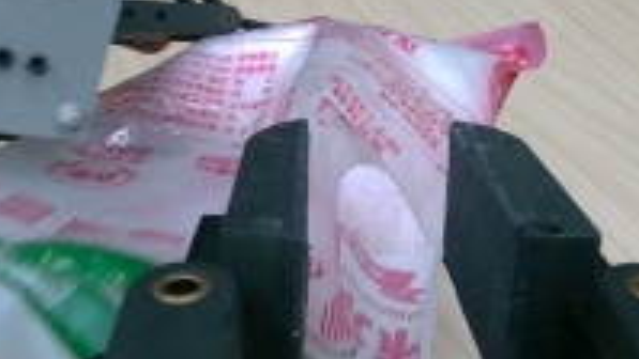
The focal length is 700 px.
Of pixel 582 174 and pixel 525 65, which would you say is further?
pixel 582 174

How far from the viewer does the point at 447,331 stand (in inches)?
11.96

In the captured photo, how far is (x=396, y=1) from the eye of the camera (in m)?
0.452

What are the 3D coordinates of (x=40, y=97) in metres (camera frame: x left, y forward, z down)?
(0.059, 0.145, -0.017)

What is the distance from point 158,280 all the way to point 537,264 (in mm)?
39

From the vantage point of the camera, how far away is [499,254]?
0.265ft

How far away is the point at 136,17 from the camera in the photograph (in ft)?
0.694

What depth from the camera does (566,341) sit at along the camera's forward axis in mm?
78

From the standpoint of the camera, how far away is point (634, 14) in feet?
1.434

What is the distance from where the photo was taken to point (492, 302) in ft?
0.274

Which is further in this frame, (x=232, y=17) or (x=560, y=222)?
(x=232, y=17)

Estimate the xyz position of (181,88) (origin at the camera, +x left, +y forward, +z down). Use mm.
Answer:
(41, 206, -27)

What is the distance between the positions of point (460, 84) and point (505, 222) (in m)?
0.137

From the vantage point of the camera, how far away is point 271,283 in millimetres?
75

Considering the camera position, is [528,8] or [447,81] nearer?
[447,81]

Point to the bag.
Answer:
[370,232]

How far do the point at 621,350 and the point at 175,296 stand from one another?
43 millimetres

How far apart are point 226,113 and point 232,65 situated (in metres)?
0.016
